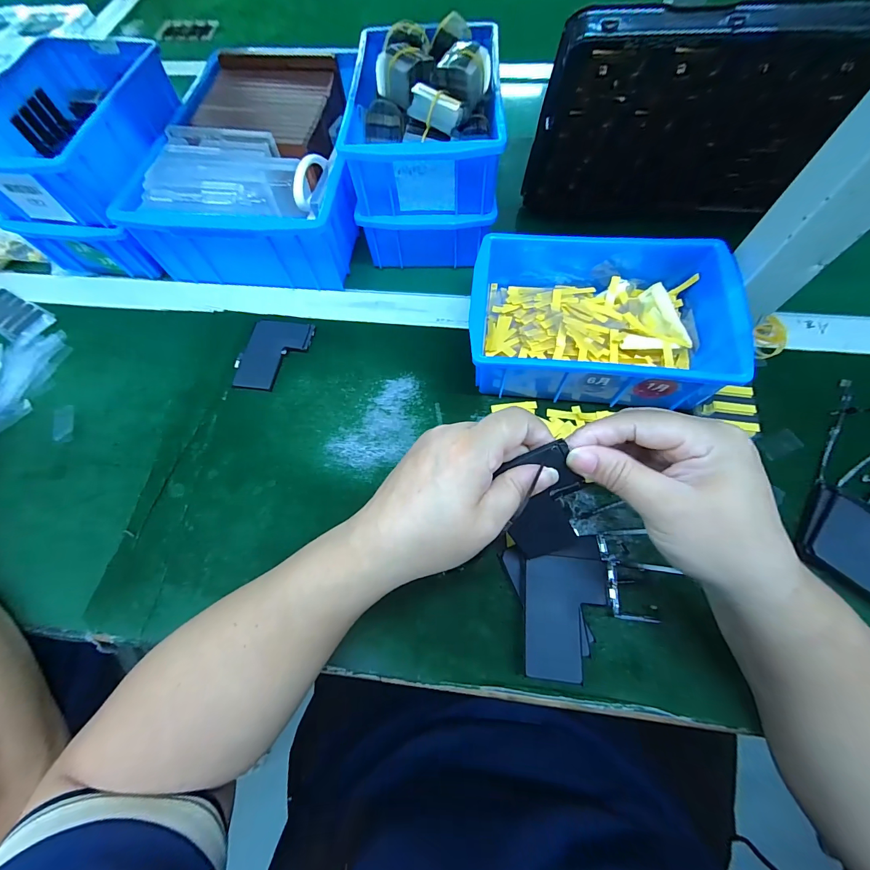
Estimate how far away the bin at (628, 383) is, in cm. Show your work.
Edges: (468, 321), (754, 328)
Physical span ≈ 24.7 cm
Span in pixels = √((754 − 468)² + (328 − 321)²) = 286 px
Focal length ≈ 370 px
Distance = focal length × physical span / span in pixels = 370 × 24.7 / 286 = 32.0 cm
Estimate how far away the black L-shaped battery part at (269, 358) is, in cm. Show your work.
Edges: (232, 385), (314, 325)
Physical span ≈ 9.8 cm
Span in pixels = √((314 − 232)² + (385 − 325)²) = 102 px
Distance = focal length × physical span / span in pixels = 370 × 9.8 / 102 = 35.5 cm
